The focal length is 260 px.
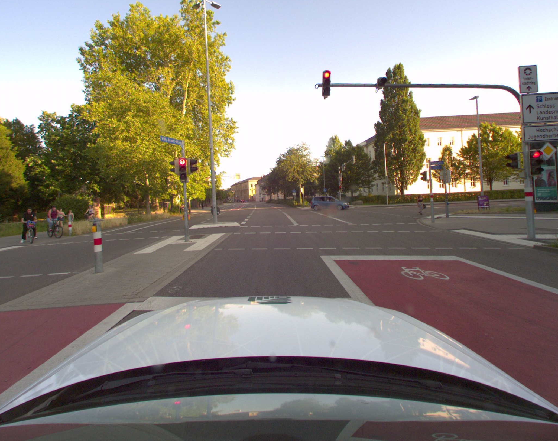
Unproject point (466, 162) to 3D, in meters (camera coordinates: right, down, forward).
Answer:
(29.94, -9.26, 43.16)

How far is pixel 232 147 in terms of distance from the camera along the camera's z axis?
137ft

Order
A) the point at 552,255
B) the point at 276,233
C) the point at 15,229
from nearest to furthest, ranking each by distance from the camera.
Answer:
the point at 552,255 → the point at 276,233 → the point at 15,229

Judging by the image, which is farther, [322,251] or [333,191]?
[333,191]

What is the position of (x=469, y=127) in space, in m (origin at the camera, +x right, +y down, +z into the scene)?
(36.86, -17.94, 51.66)

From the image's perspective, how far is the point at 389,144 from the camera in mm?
40772

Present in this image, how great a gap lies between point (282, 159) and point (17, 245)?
1657 inches

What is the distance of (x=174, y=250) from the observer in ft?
27.2

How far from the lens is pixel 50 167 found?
1518 inches

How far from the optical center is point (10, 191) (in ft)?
95.6

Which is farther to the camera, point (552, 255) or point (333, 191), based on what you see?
point (333, 191)

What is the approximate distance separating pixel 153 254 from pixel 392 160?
38.9 m

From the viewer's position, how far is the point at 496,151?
39.2m

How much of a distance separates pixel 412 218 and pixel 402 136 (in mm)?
24784

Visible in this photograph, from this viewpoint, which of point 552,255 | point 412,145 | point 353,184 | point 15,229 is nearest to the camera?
point 552,255

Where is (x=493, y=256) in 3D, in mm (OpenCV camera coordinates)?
(5419, 870, 7071)

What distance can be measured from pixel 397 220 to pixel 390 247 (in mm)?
9933

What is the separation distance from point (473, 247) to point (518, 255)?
1151 mm

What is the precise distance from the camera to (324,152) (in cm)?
5552

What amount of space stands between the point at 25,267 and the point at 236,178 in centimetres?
3504

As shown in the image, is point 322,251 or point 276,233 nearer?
point 322,251

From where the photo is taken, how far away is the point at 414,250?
7783mm

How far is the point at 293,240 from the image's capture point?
9.66m
